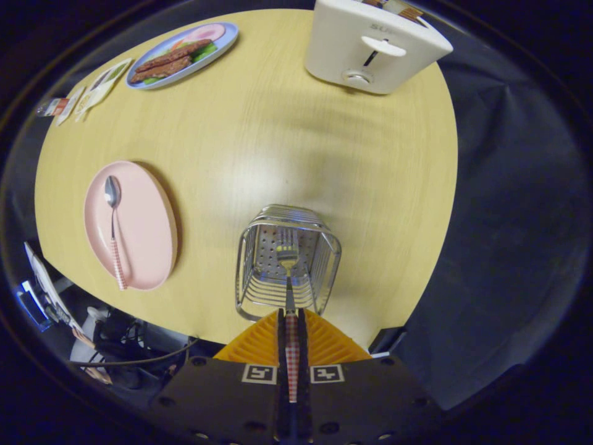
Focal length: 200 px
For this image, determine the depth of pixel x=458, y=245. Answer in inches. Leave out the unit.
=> 11.2
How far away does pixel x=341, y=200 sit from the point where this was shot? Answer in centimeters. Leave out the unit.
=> 23.3
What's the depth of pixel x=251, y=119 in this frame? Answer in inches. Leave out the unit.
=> 8.2
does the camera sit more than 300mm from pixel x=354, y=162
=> no
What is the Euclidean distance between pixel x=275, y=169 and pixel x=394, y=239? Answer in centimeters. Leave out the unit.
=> 18.5
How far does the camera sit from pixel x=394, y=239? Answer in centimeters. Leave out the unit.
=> 24.5
